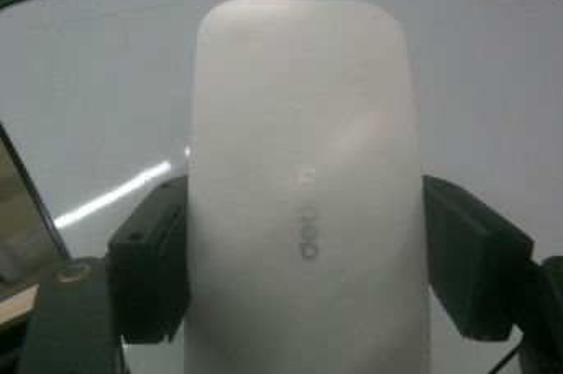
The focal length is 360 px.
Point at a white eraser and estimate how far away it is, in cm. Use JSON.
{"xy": [306, 248], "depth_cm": 8.7}
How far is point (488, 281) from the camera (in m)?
0.069
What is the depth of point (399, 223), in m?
0.089
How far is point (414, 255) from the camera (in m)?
0.088
